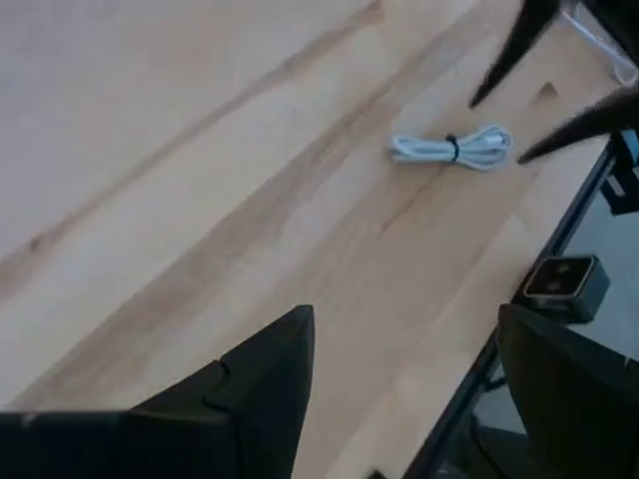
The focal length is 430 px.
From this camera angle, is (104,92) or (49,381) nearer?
(49,381)

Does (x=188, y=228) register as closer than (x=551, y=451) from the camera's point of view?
No

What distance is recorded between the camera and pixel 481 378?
0.931 ft

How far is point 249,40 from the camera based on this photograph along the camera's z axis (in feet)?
0.837

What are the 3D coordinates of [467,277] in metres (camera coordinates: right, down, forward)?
(0.104, 0.027, 0.293)

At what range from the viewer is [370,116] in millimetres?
282

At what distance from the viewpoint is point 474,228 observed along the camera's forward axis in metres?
0.303

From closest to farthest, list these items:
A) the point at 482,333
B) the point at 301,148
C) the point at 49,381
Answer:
1. the point at 49,381
2. the point at 301,148
3. the point at 482,333

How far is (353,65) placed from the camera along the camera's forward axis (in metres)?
0.283

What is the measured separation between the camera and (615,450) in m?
0.059

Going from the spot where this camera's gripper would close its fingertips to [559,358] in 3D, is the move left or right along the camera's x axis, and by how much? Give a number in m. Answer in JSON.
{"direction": "right", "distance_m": 0.022}

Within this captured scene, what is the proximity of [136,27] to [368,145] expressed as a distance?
14.1 centimetres

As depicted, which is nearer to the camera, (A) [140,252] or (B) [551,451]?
(B) [551,451]

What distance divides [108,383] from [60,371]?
0.063 feet

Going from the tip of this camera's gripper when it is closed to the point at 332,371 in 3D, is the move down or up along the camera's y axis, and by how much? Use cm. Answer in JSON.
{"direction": "down", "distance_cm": 5.4}

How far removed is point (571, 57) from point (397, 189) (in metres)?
0.265

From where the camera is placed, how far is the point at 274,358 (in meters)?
0.077

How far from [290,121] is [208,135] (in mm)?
49

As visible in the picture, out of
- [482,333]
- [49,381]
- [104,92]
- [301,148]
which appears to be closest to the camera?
[49,381]

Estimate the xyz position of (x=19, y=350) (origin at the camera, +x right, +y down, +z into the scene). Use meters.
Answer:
(-0.123, 0.046, 0.190)

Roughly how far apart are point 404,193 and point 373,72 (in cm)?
8.5

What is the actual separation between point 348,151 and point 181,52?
0.106m

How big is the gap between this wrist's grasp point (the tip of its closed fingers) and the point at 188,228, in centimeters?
14.8

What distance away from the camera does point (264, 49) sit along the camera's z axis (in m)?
0.258

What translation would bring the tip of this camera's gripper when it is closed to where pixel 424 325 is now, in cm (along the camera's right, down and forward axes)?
(4.6, 3.5, 16.4)

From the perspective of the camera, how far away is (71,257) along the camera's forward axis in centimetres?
20.3

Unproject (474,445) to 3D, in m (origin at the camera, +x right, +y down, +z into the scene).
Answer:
(0.103, 0.136, 0.273)
